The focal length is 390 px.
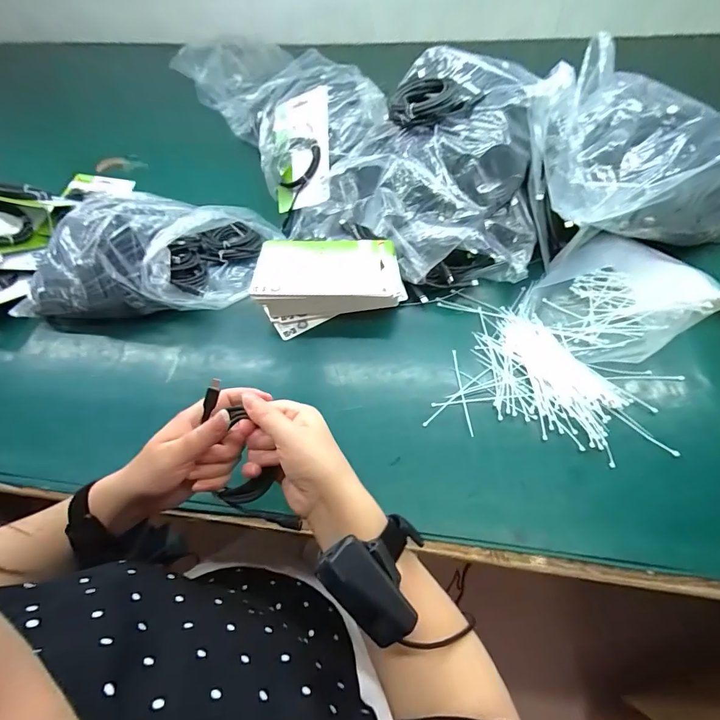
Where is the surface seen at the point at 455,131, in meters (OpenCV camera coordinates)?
(0.126, -0.300, 0.511)

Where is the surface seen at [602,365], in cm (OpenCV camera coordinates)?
(29.3, 0.6, 47.2)

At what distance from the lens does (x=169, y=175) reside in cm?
93.6

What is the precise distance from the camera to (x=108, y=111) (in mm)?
897

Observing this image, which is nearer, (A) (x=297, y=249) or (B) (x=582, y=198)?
(B) (x=582, y=198)

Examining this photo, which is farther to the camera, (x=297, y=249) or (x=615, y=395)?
(x=297, y=249)

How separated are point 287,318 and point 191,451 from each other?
254 millimetres

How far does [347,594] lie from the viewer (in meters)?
0.244

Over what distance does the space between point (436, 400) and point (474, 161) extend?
31.1cm

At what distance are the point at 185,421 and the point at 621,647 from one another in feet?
3.773

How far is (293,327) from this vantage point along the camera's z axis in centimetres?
52.6

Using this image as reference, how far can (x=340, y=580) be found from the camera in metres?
0.241

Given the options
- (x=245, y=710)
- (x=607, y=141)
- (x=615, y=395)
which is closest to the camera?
(x=245, y=710)

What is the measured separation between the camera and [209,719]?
0.642 ft

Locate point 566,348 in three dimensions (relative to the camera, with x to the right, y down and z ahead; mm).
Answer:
(257, -14, 486)

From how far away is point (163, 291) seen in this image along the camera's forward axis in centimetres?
50.1

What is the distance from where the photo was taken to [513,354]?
19.00 inches

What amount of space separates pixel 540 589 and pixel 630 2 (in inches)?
65.35

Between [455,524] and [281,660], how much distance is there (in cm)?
19.6

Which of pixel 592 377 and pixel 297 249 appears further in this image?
pixel 297 249

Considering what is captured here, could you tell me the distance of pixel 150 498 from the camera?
0.323 meters

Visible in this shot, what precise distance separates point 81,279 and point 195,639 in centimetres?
46.1

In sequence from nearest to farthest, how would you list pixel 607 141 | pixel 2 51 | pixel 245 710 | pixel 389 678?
pixel 245 710
pixel 389 678
pixel 607 141
pixel 2 51
